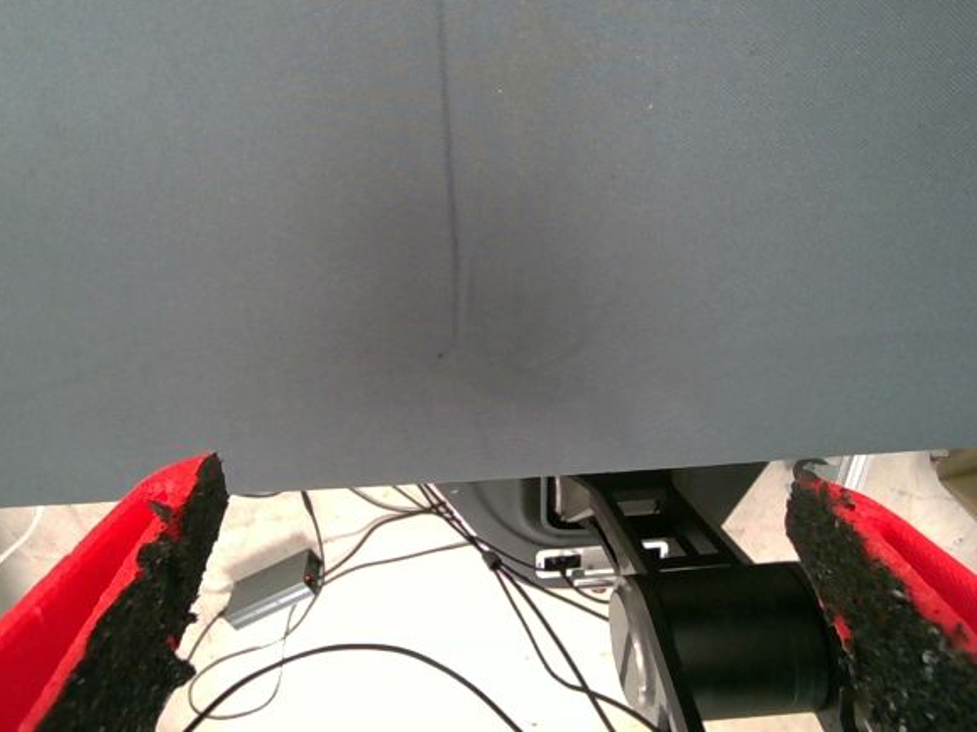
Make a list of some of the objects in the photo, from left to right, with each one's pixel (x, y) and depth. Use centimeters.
grey power adapter: [294, 579]; 148.6 cm
black cylindrical motor: [754, 639]; 54.9 cm

